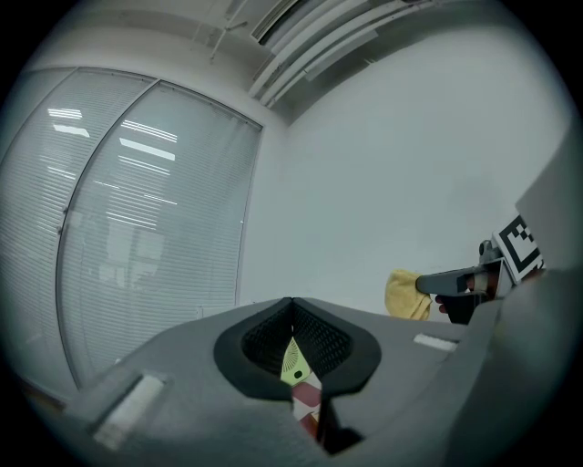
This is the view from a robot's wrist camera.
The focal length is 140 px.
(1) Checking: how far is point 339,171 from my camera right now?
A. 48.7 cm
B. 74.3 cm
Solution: B
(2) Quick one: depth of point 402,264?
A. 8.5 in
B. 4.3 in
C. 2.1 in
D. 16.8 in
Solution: D
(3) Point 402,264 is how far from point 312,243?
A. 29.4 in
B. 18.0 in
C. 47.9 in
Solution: B
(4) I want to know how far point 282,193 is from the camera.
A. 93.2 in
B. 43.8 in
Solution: B
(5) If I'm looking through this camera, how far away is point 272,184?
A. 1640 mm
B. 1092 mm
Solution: B
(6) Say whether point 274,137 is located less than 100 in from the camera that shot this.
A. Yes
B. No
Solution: A
